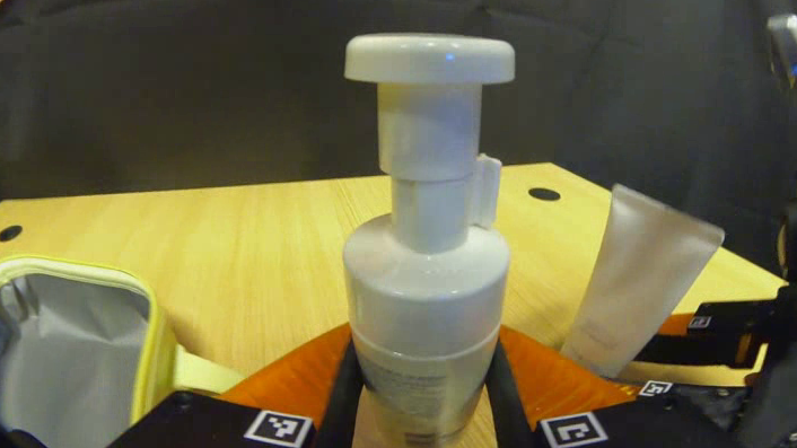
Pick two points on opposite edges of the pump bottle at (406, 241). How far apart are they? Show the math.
True span: about 4.6 cm
Endpoints: (346, 240), (506, 245)
Apparent span = sqrt((506 - 346)^2 + (245 - 240)^2) = 160 px
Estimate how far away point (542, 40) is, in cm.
57.7
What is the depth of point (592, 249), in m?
0.443
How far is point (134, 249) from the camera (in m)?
0.341
